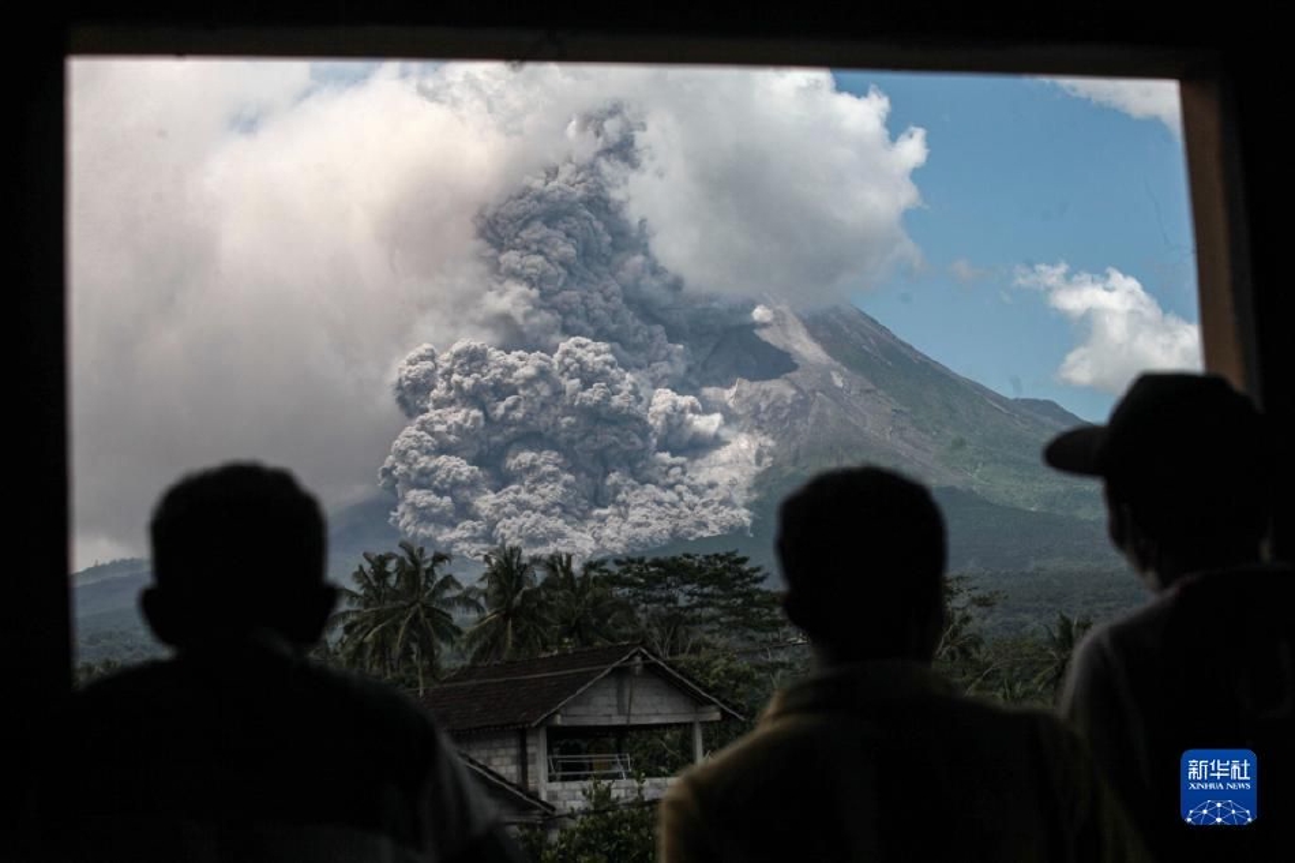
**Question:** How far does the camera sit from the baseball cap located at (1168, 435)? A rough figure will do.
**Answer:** 243 centimeters

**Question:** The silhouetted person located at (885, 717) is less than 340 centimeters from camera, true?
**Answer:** yes

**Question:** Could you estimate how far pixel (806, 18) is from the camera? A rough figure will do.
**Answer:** 247 centimeters

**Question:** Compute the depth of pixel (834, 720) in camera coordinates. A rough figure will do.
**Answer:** 238 centimeters

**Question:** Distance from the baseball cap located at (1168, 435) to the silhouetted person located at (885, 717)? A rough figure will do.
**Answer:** 44 centimeters

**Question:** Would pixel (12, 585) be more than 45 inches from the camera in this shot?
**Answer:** yes

